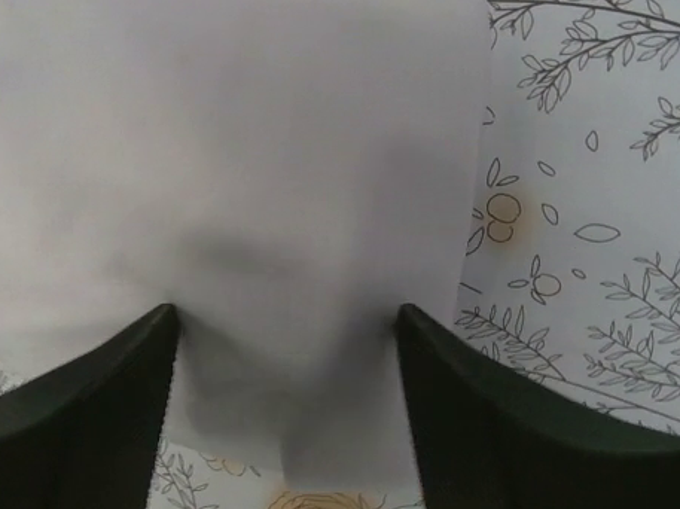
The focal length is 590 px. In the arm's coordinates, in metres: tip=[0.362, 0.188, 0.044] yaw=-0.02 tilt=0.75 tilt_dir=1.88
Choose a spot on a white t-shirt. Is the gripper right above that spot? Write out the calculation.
White t-shirt: at (109, 97)
Where the gripper would land: (293, 308)
Gap right in the picture ≈ -0.050 m
Gap up in the picture ≈ 0.055 m
Picture right, in the arm's axes = (cos(yaw), sin(yaw)) = (cos(-0.02), sin(-0.02)) = (1.000, -0.020)
Picture up, in the arm's axes = (-sin(yaw), cos(yaw)) = (0.020, 1.000)
Move = gap right · picture right + gap up · picture up = -0.050 · (1.000, -0.020) + 0.055 · (0.020, 1.000) = (-0.049, 0.056) m
New position = tip + move = (0.362, 0.188) + (-0.049, 0.056) = (0.313, 0.244) m
Length of the move = √((-0.049)² + 0.056²) = 0.074 m
Lined up (within 0.02 m)? 0.074 ≥ 0.02, so no
